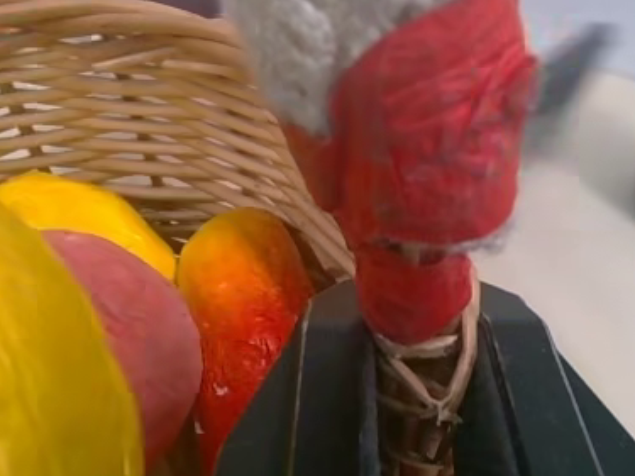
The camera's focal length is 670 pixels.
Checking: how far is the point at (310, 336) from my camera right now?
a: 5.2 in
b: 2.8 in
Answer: b
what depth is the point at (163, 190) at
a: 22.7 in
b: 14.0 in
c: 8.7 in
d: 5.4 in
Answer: c
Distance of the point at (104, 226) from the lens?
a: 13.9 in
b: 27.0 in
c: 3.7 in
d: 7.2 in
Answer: d
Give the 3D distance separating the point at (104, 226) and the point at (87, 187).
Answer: 0.6 in
